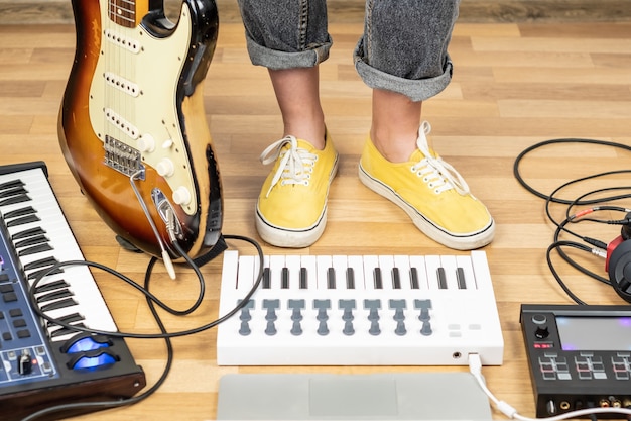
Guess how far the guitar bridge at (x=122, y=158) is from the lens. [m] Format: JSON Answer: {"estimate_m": 1.704}
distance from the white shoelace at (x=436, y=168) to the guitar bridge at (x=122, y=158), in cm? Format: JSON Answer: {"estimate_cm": 44.5}
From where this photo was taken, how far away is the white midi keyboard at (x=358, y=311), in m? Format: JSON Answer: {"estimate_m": 1.680}
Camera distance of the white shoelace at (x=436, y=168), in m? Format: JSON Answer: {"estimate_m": 1.859}
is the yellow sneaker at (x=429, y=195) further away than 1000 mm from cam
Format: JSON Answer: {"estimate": true}
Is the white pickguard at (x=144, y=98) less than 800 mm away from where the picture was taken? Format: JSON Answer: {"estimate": false}
